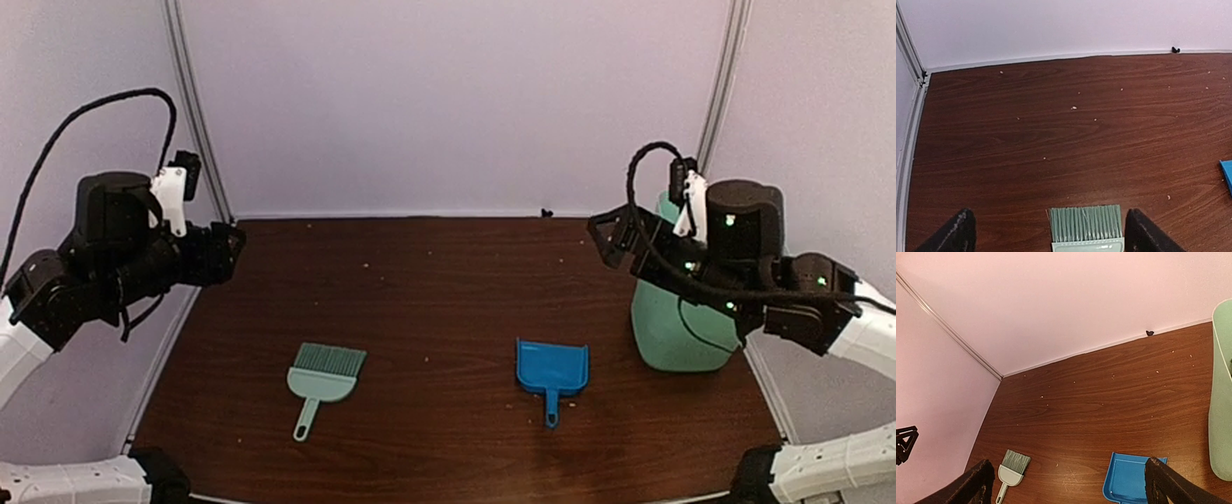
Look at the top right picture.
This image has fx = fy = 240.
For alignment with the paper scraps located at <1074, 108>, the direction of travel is right.
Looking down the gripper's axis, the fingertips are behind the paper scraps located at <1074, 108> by 0.42 meters.
